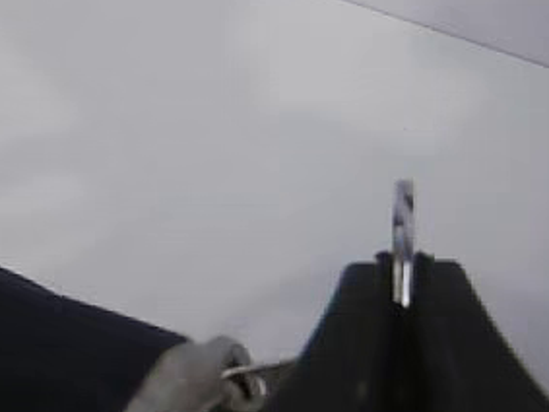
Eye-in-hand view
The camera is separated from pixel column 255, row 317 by 37.4 centimetres.
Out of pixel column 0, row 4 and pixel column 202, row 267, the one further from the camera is pixel column 0, row 4.
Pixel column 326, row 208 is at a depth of 40.0 centimetres.
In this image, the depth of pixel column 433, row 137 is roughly 41.8 centimetres.
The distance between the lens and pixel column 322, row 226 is 39.5 centimetres.
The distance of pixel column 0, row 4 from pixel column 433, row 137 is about 23.3 centimetres.
